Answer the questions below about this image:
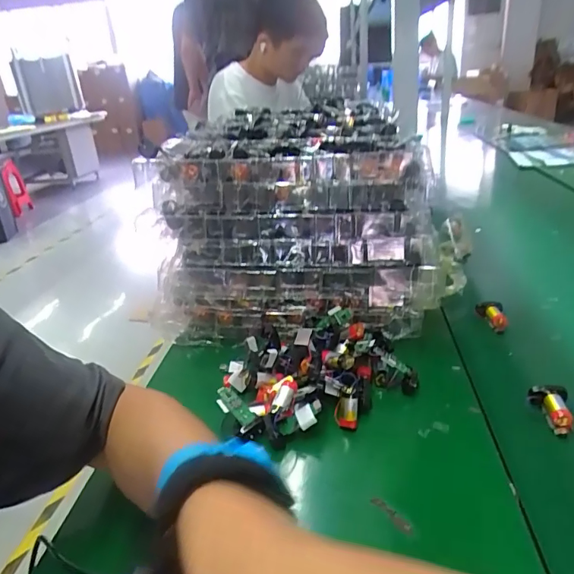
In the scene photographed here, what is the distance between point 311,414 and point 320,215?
0.655 feet

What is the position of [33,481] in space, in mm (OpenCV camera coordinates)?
(-167, 128, 307)

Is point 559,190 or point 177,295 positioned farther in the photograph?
point 559,190

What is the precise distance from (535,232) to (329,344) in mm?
650

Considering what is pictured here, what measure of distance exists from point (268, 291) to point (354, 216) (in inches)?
5.08

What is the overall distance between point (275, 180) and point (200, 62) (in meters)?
2.211

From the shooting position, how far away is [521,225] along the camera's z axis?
970 millimetres

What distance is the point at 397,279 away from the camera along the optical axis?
1.672ft

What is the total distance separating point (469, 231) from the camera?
35.84 inches

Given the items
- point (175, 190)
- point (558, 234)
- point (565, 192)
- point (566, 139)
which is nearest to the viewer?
point (175, 190)

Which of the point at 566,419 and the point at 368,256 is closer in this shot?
the point at 566,419

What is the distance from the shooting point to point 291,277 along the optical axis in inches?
20.40

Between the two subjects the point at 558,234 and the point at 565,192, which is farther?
the point at 565,192

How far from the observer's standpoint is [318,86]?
6.901 ft

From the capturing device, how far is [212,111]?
1.401 metres

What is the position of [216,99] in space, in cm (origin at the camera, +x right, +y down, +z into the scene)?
(-20.9, -55.4, 137.6)

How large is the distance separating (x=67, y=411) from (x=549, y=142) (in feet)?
6.268

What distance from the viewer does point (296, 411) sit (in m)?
0.419

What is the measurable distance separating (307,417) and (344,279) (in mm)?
175

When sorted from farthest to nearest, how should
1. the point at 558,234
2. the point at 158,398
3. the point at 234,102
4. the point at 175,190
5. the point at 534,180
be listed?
the point at 234,102 → the point at 534,180 → the point at 558,234 → the point at 175,190 → the point at 158,398

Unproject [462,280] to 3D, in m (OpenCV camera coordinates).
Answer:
(0.246, -0.009, 0.653)

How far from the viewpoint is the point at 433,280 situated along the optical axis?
1.661ft

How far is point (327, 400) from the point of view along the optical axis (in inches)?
17.41
